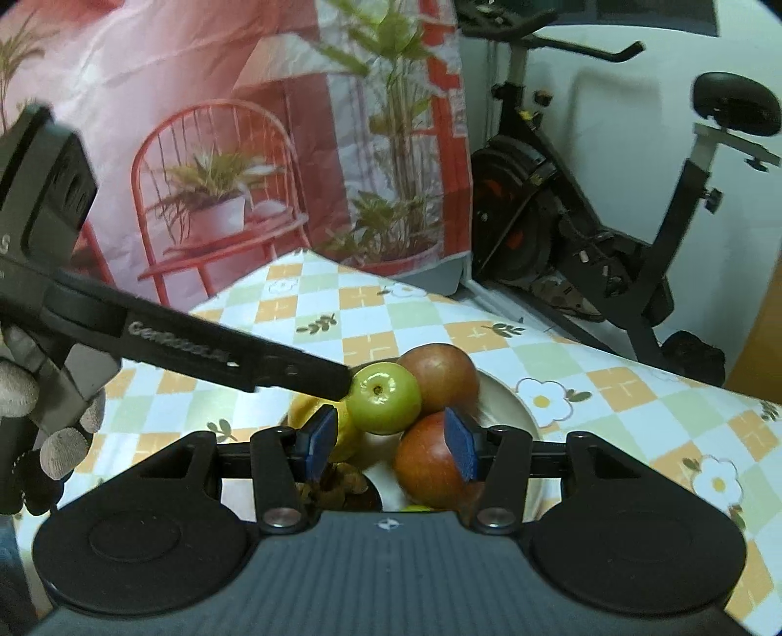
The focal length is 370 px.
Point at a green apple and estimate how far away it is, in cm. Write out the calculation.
Position in the image: (384, 398)
Edges: (373, 433), (397, 364)
Apparent span = sqrt((397 - 373)^2 + (433 - 364)^2) = 73 px
Real span: about 4.4 cm
Distance from the camera = focal length * real span / apparent span = 370 * 4.4 / 73 = 22.3 cm
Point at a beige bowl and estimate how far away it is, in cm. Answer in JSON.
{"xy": [501, 405], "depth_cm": 26.3}
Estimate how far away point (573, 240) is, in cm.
66.0
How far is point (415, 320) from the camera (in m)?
0.397
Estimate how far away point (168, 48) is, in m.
0.507
